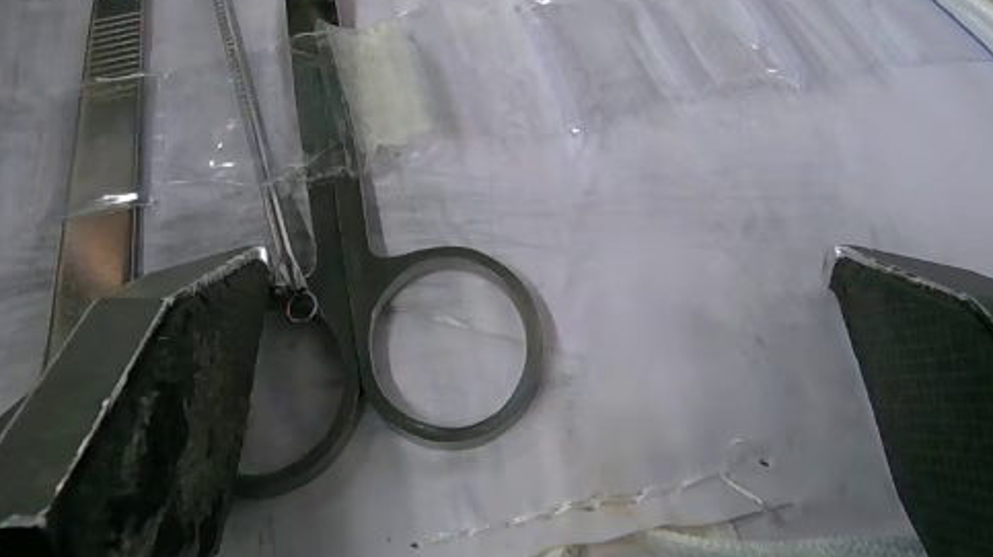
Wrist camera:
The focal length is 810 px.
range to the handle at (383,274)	10.9 centimeters.
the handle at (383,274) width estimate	2.3 centimeters.
